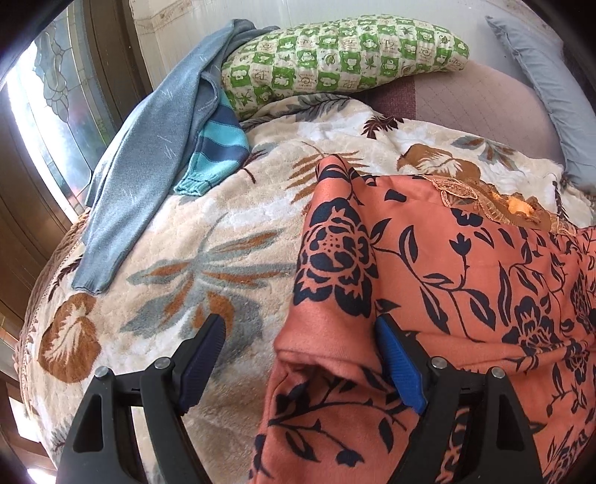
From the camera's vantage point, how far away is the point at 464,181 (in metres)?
0.231

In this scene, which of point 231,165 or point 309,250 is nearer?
point 309,250

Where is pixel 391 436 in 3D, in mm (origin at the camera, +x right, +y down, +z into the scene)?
(48, 91, 81)

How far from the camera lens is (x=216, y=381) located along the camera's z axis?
0.108 meters

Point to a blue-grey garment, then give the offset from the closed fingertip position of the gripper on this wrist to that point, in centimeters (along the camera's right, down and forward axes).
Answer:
(149, 149), offset (-23.4, -20.4, 14.7)

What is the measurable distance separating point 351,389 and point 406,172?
227 millimetres

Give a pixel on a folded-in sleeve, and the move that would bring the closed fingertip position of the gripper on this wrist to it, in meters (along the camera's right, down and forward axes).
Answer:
[335,261], offset (0.020, -0.032, -0.015)

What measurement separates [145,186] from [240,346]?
280 millimetres

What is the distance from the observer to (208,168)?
11.54 inches

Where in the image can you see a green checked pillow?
[335,56]

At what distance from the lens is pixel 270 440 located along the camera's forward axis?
8.4 centimetres

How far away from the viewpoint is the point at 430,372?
6.6cm

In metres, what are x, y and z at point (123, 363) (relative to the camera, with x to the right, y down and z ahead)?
(-0.132, 0.082, 0.123)

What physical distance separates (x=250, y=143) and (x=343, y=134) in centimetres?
14.5

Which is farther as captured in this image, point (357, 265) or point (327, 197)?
point (327, 197)

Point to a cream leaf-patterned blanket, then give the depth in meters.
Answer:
[209, 238], 0.204 meters

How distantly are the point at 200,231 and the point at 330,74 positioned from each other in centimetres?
32.8

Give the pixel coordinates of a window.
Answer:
(48, 112)

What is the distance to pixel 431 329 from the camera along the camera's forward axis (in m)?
0.114

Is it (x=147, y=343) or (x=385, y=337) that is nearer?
(x=385, y=337)

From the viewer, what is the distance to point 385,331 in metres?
0.097

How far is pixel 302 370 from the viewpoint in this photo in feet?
0.353
